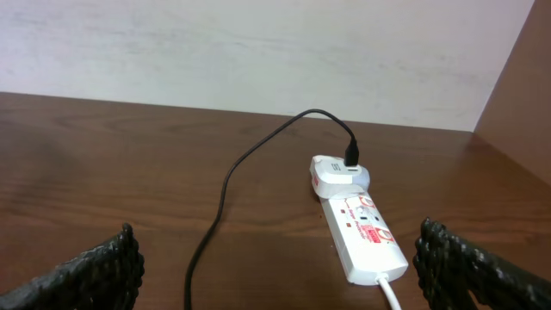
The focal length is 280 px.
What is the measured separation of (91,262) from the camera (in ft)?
0.242

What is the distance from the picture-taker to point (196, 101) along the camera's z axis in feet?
1.955

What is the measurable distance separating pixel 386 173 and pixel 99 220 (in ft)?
1.356

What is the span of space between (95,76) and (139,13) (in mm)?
158

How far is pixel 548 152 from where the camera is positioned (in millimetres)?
489

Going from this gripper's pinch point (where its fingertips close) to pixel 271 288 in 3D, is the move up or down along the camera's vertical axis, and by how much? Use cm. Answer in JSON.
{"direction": "down", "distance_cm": 9.2}

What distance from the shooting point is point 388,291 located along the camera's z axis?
263 millimetres

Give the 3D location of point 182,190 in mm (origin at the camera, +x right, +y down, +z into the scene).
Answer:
(-118, 49, 366)

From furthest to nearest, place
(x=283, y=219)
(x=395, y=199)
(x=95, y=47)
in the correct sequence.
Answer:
(x=95, y=47) > (x=395, y=199) > (x=283, y=219)

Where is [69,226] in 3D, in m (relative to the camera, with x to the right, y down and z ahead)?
(-0.219, 0.078, 0.297)

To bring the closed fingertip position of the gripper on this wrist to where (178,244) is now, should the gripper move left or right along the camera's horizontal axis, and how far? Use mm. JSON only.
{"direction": "left", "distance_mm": 99}

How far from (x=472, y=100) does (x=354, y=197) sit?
19.53 inches

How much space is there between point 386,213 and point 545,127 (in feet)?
1.251

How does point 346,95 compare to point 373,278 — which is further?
point 346,95

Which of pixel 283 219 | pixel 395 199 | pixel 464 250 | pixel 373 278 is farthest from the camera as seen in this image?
pixel 395 199

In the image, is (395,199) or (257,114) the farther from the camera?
(257,114)

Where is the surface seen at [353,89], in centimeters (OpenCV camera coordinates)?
(17.5, -13.8, 60.6)

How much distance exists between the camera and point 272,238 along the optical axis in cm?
31.4

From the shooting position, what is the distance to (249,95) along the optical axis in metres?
0.597

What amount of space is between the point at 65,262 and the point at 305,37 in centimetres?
50.6

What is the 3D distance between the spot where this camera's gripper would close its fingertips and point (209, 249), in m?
0.219

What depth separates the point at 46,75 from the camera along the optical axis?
21.54 inches

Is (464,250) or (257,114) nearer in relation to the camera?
(464,250)

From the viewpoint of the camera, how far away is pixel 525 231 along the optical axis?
0.373 meters

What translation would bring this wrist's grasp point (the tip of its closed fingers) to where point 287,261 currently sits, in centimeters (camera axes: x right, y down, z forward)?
(1.5, 7.7, 19.6)

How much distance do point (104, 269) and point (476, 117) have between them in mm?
796

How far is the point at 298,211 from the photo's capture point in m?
0.358
